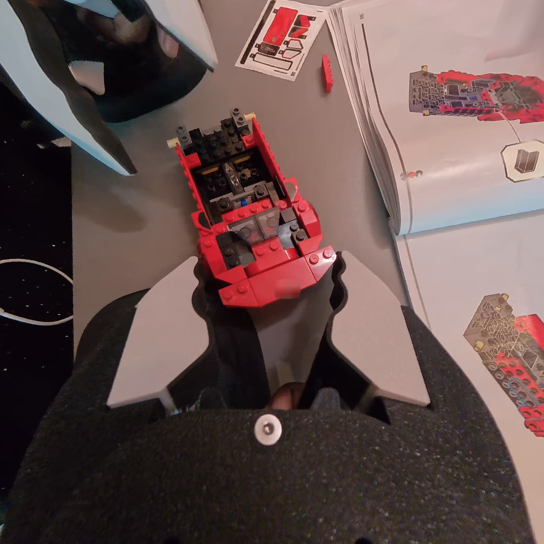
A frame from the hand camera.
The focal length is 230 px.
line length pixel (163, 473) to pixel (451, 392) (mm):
71
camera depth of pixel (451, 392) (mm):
60
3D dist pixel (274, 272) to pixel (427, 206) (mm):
93
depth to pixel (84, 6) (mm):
136
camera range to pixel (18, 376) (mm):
162
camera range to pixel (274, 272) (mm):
118
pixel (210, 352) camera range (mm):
71
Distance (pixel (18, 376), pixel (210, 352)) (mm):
192
